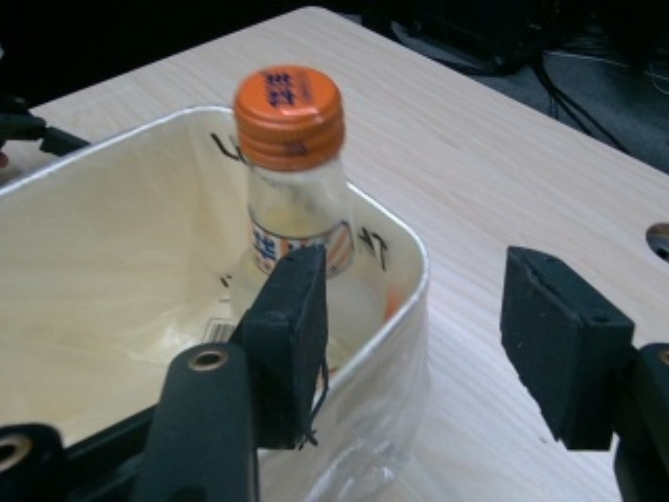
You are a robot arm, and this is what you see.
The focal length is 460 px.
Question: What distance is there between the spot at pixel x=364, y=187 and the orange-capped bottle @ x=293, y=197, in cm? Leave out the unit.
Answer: 28.2

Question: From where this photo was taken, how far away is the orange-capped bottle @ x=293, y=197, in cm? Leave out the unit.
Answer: 12.6

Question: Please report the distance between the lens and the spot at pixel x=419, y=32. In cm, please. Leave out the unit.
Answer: 177.9

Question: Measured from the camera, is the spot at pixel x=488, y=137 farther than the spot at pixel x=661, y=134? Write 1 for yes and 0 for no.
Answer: 0

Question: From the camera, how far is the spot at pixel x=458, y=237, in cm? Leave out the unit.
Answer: 36.2

